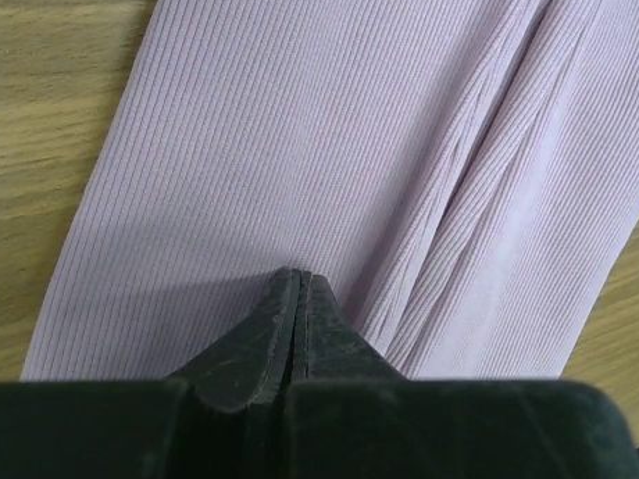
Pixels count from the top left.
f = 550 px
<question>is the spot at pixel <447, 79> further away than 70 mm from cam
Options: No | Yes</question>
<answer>Yes</answer>
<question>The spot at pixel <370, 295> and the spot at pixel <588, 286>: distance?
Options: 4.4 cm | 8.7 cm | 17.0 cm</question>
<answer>8.7 cm</answer>
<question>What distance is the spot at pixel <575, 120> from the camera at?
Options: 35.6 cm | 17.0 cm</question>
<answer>17.0 cm</answer>
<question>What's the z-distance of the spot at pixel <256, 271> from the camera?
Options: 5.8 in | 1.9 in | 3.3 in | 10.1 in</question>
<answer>5.8 in</answer>
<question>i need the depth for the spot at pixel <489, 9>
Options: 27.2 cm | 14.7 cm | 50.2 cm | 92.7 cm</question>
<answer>14.7 cm</answer>
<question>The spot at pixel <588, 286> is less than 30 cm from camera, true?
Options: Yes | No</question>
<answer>Yes</answer>
